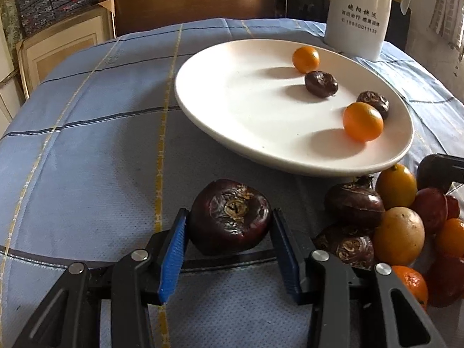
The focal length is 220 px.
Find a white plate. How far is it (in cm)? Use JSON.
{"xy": [243, 92], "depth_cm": 23.3}
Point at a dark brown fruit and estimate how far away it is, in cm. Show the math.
Location: (229, 219)
Endpoints: (191, 210), (267, 231)
Span in the image = √((267 − 191)² + (231 − 210)²) = 79 px
Actual span ≈ 4.0 cm
Depth = focal length × actual span / span in the image = 220 × 4.0 / 79 = 11.1 cm
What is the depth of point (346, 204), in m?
0.11
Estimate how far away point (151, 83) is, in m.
0.27
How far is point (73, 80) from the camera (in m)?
0.30
